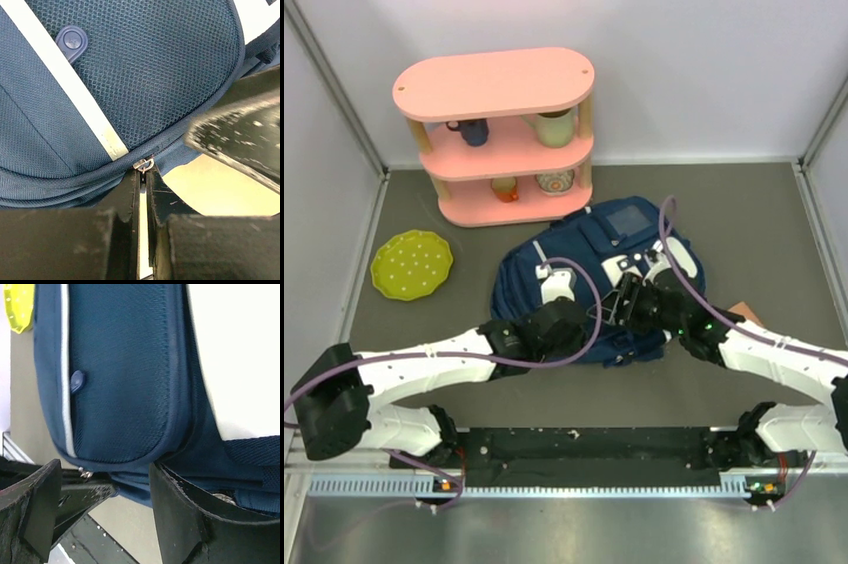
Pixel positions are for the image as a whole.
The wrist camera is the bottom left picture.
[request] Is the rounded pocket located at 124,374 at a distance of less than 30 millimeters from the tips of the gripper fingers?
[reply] No.
